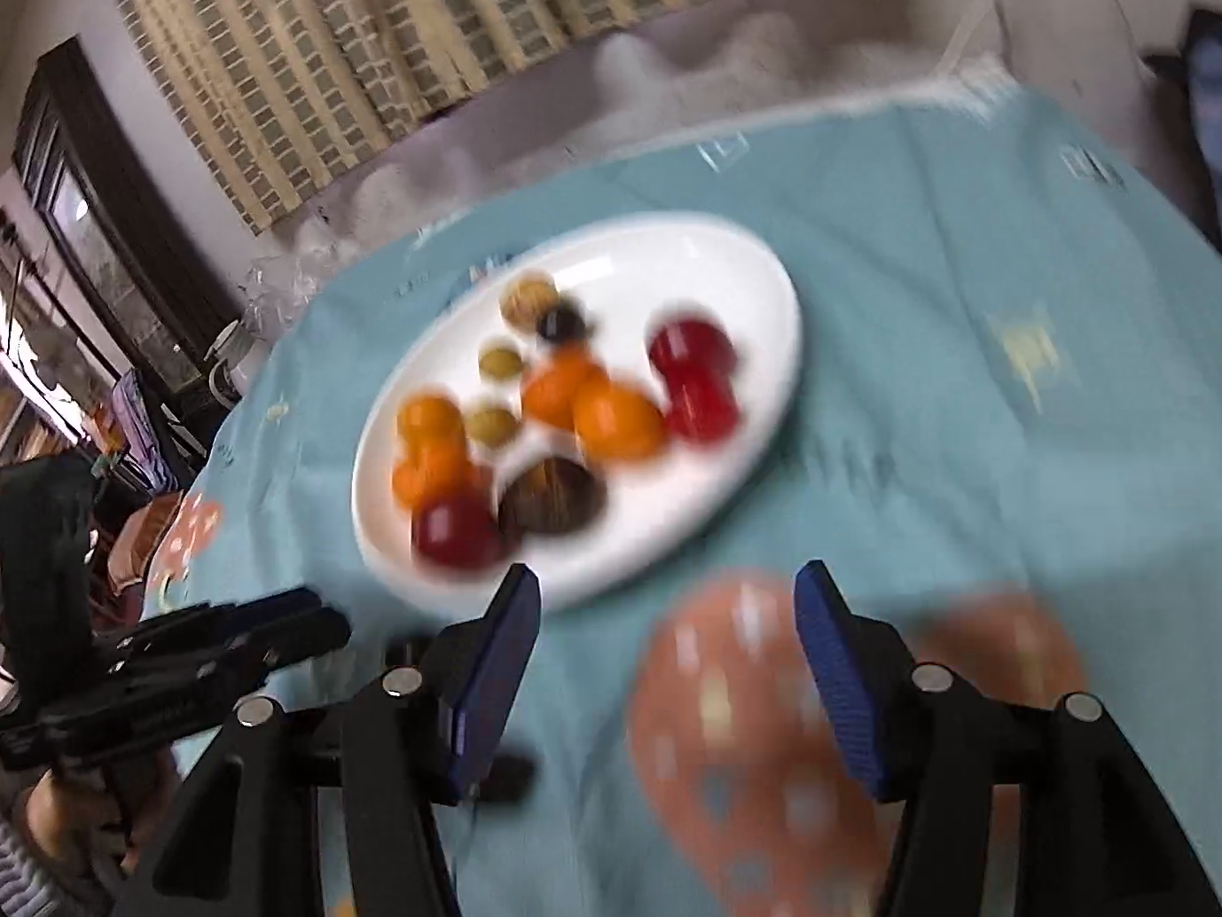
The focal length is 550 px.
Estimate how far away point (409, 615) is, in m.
0.236
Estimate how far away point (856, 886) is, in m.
0.111
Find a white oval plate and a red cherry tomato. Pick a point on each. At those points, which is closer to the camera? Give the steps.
White oval plate: pixel (630, 270), depth ~ 32.3 cm
Red cherry tomato: pixel (685, 338), depth ~ 23.1 cm
Compare the depths: 23.1 < 32.3
Closer: red cherry tomato
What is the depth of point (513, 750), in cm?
17.7
